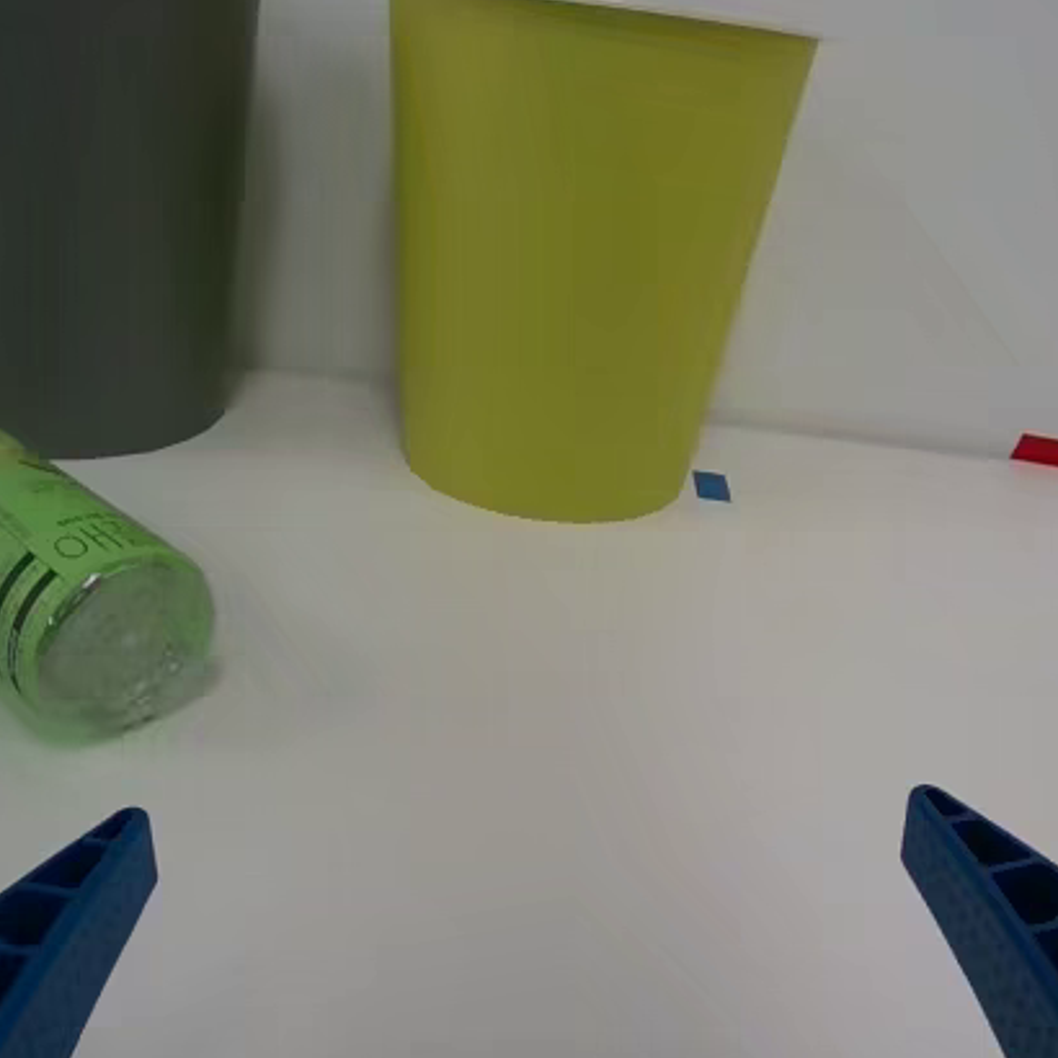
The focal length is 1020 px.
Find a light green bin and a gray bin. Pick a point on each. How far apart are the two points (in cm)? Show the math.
Light green bin: pixel (579, 236), depth ≈ 42.9 cm
Gray bin: pixel (81, 156), depth ≈ 43.2 cm
Gap across the image ≈ 21.7 cm
Depth gap = 43.2 − 42.9 = 0.3 cm
Straight-line distance = √(gap across the image² + depth gap²) = √(21.7² + 0.3²) = 21.7 cm
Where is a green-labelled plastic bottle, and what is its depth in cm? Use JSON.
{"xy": [50, 592], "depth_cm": 28.9}
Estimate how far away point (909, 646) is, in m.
0.439
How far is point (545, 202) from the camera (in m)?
0.422
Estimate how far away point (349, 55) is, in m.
0.565
